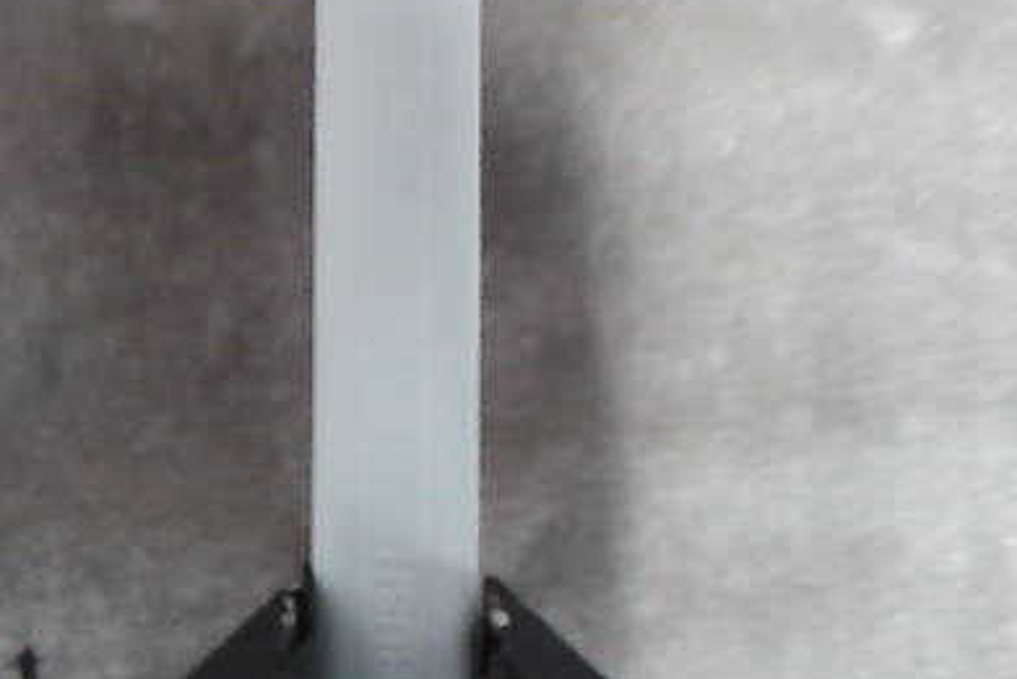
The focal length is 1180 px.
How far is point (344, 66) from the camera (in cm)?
11.7
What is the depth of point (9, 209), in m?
0.150
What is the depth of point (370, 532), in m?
0.117
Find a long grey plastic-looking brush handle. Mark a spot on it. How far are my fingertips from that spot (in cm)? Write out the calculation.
Where the fingertips would meet: at (394, 620), depth ≈ 13.3 cm
Long grey plastic-looking brush handle: at (394, 355), depth ≈ 11.6 cm
Forward = object depth - fingertip depth = 11.6 - 13.3 = -1.7 cm
Right of the fingertips ≈ 0.0 cm
Down from the fingertips ≈ -3.0 cm
Distance = √(forward² + right² + down²) = √((-1.7)² + 0.0² + (-3.0)²) = 3.4 cm
